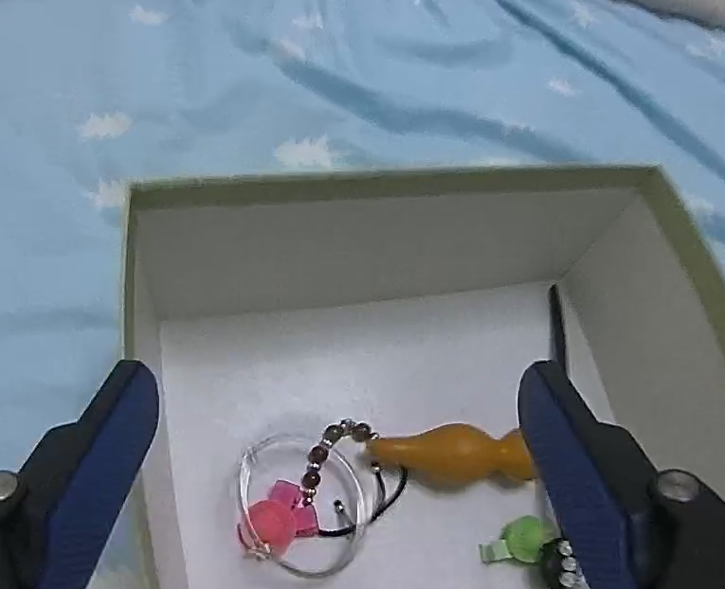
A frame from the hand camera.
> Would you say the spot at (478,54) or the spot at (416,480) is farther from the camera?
The spot at (478,54)
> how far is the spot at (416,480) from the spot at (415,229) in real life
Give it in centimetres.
12.0 cm
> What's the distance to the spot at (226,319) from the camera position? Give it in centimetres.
29.1 cm
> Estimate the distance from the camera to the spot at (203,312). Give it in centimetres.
28.3 cm
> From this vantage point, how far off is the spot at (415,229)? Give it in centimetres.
25.6 cm
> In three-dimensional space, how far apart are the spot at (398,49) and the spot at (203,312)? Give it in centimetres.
27.5 cm
